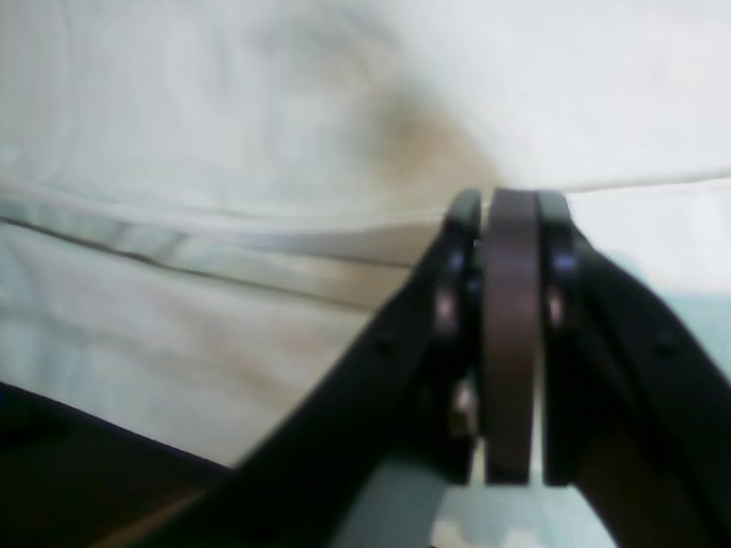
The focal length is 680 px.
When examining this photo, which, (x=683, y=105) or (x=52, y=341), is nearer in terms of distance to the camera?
(x=683, y=105)

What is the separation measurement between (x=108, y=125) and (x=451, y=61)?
0.17m

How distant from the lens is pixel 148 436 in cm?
34.0

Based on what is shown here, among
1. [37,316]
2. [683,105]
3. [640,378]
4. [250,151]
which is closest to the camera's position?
[640,378]

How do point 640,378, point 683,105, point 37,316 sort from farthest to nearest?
point 37,316 > point 683,105 > point 640,378

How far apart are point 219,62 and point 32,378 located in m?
0.21

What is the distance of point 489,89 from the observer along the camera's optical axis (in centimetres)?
20.8

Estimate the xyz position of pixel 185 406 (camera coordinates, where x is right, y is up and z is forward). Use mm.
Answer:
(-75, -58, 320)

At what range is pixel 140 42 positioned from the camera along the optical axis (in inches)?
11.99

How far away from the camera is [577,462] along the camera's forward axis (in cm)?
9.4

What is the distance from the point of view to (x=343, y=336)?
0.26 meters

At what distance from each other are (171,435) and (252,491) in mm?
280

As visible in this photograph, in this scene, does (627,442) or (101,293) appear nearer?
(627,442)

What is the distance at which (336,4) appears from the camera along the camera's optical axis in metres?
0.24

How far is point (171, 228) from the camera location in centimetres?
31.1

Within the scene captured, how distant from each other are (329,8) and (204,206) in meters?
0.10

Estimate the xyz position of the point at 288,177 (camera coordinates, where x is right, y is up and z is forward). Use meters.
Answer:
(-0.026, 0.036, 0.266)

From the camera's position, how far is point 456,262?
9.7cm

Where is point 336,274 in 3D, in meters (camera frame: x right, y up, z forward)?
(-0.009, 0.000, 0.257)

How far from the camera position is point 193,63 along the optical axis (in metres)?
0.29

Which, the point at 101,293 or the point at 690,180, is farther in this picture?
the point at 101,293

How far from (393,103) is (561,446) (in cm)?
16.1

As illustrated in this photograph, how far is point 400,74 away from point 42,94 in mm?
198
